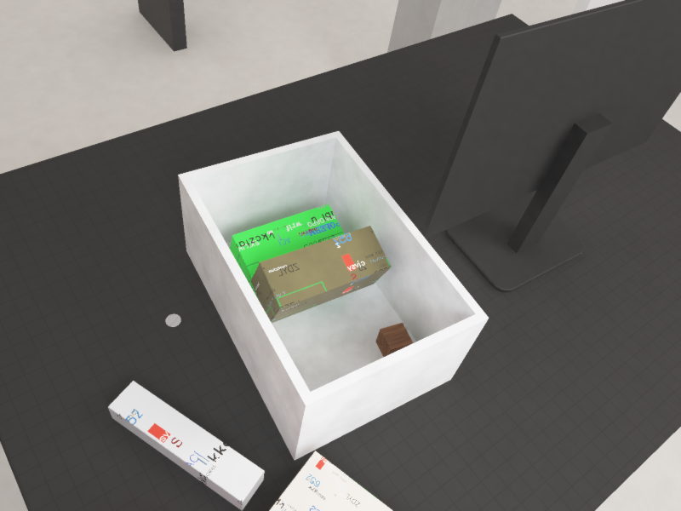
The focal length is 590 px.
Along the viewing direction, how far away is the box @ (x=319, y=273)? Report lengths in metres. Just the number.
0.796
If you measured straight from the cube @ (x=392, y=339) to the spot at (x=211, y=192) with a ruler, what would you get? Report lengths in metres. Just the number.
0.340
Give me the depth of the spot at (x=410, y=379). Report lengths in metres. Just the number.
0.760
